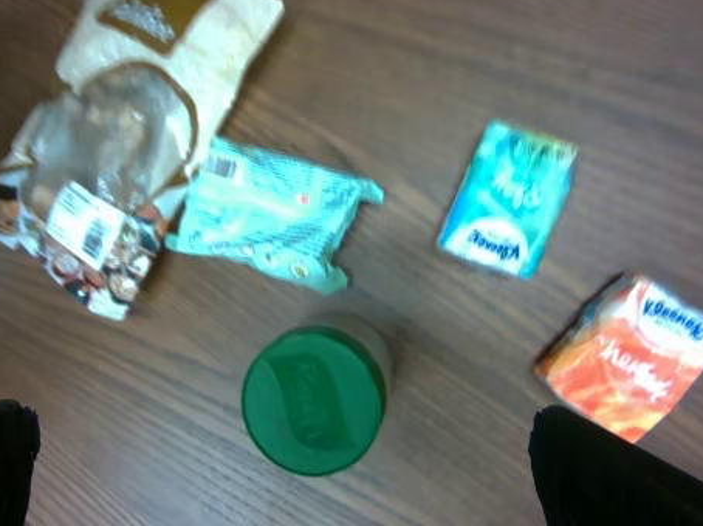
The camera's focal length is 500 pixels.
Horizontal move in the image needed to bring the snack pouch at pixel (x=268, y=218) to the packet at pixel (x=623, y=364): right.
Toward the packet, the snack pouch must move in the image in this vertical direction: down.
